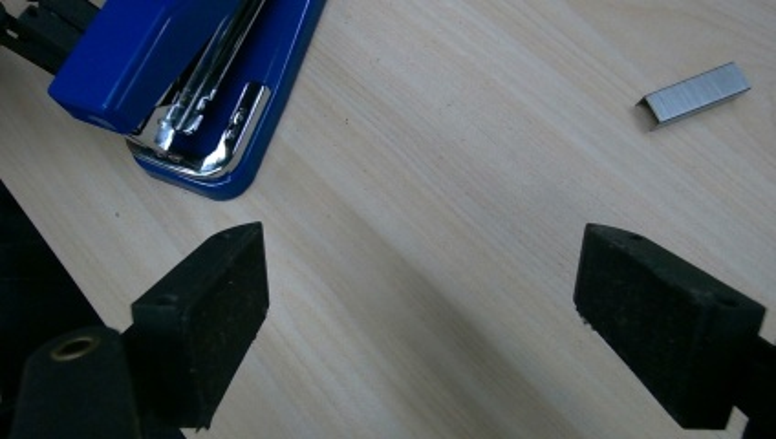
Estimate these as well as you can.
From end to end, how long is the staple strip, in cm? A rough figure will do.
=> 4
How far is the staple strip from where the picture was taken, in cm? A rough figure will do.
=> 15
